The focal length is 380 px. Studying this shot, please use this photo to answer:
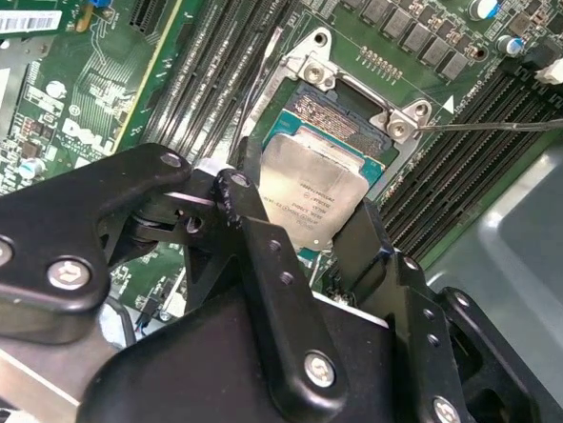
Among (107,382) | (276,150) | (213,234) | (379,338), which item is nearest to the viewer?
(107,382)

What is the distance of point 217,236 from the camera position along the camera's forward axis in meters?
0.106

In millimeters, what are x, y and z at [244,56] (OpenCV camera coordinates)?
(-16, -68, 165)

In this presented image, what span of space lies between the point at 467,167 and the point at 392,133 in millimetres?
45

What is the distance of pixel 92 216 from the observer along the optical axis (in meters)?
0.075

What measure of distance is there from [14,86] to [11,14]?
7.3cm

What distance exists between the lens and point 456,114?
17.5 centimetres

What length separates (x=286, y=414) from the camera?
6.0 cm

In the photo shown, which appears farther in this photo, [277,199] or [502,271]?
[502,271]

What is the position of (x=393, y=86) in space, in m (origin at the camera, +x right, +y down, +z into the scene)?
(0.051, -0.057, 0.170)

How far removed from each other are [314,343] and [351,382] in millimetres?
13

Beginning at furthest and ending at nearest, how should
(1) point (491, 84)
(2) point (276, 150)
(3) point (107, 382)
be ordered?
(1) point (491, 84), (2) point (276, 150), (3) point (107, 382)

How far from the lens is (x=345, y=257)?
14.7 centimetres

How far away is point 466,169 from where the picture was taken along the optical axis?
0.607ft

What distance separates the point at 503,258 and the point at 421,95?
0.280ft

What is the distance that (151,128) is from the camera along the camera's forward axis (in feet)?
0.587

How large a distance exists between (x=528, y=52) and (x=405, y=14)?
5.7cm

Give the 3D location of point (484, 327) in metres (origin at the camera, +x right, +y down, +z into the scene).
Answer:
(0.058, 0.033, 0.107)

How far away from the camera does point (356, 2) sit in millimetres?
153

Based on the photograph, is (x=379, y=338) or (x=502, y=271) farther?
(x=502, y=271)

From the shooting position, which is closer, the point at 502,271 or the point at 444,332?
the point at 444,332

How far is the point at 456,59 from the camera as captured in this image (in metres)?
0.159

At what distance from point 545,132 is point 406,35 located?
0.083 metres
